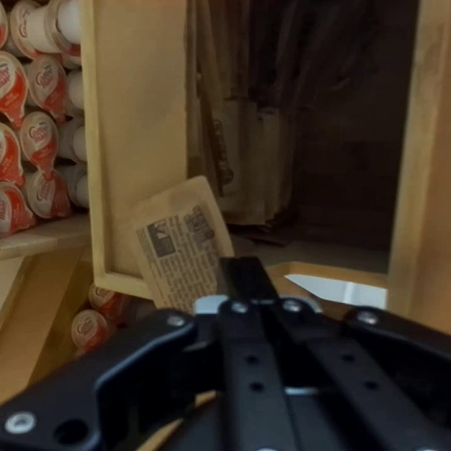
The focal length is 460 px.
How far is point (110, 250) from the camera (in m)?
0.223
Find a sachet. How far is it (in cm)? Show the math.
Pixel: (180, 243)
Opposite edges: (138, 267), (226, 230)
Size in pixels = √((226 - 138)² + (267 - 230)²) = 95 px
True size ≈ 3.9 cm
Distance = focal length · true size / size in pixels = 460 · 3.9 / 95 = 18.9 cm
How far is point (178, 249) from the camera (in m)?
0.184
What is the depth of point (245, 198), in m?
0.270
